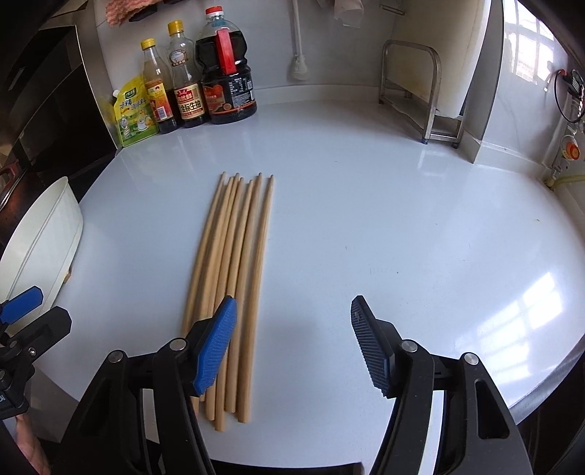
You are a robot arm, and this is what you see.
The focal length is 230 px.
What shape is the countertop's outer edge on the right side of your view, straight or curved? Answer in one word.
Curved
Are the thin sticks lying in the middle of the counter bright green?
No, the sticks are tan and brown.
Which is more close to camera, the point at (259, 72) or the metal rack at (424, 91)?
The metal rack at (424, 91), it seems.
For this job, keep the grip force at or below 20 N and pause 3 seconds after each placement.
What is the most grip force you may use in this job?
I may use at most 20 N of grip force.
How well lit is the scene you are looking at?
Brightly and evenly lit
